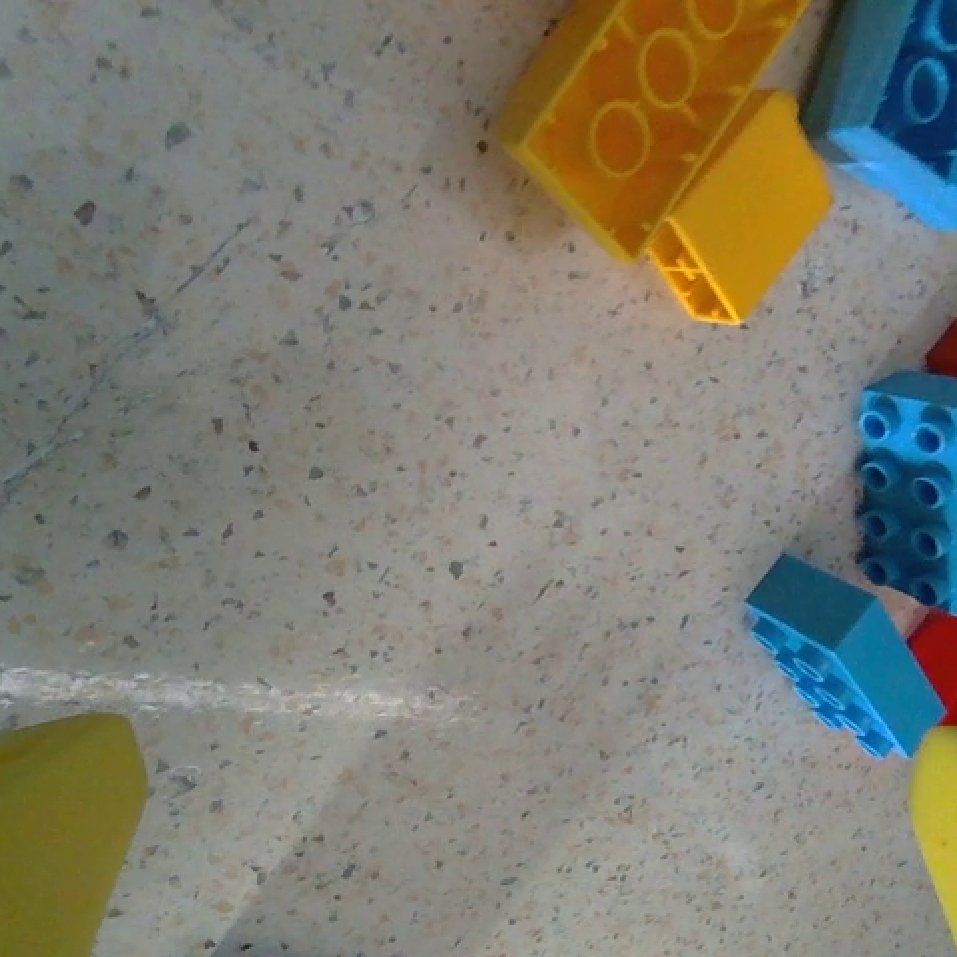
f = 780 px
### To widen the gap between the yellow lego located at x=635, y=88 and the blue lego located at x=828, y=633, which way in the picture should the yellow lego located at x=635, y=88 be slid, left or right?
left

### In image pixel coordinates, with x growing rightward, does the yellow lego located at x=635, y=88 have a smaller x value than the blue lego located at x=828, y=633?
yes

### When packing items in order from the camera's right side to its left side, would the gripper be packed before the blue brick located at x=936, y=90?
no

